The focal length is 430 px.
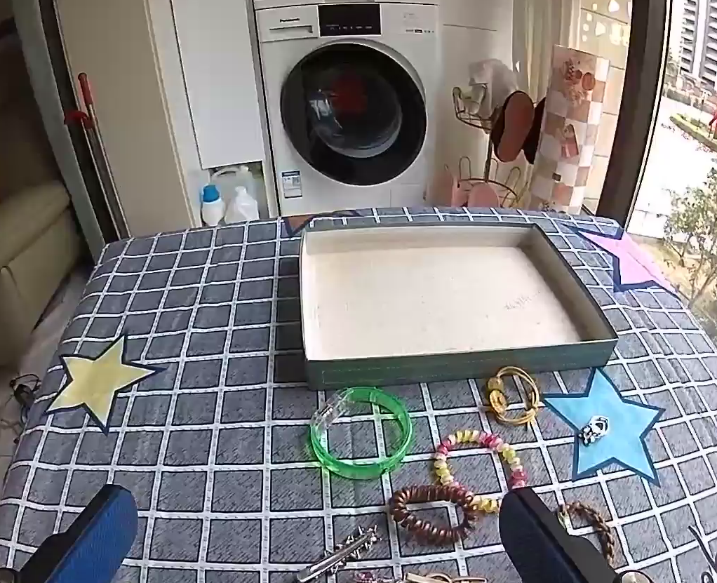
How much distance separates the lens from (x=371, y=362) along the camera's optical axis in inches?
13.17

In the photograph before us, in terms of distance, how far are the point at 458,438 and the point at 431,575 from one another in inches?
4.20

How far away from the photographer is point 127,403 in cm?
33.6

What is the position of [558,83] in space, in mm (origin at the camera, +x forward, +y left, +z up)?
(989, -542, 580)

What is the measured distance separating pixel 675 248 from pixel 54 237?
3.333 m

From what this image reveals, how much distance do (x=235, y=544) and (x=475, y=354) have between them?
0.760ft

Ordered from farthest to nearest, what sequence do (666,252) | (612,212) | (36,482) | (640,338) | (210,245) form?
(666,252)
(612,212)
(210,245)
(640,338)
(36,482)

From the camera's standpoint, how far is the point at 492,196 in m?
1.409

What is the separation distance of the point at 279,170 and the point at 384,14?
0.682 meters

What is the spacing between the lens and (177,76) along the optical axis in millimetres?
1182

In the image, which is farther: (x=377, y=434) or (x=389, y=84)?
(x=389, y=84)

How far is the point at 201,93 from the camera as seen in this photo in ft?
4.317

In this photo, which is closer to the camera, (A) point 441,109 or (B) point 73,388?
(B) point 73,388

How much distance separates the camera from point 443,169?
1.595 metres

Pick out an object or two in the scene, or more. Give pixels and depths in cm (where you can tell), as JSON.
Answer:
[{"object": "pink-and-yellow bead bracelet", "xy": [480, 460]}, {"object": "green bangle", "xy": [360, 432]}, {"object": "empty shallow tray", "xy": [452, 369], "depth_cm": 34.8}, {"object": "yellow hair tie", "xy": [513, 395]}, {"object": "brown coil tie", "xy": [434, 514]}, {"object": "braided ring", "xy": [591, 517]}]

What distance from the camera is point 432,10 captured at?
3.987ft

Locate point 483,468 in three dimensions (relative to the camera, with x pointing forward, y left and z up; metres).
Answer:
(0.291, -0.095, -0.127)

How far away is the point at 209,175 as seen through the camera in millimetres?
1513
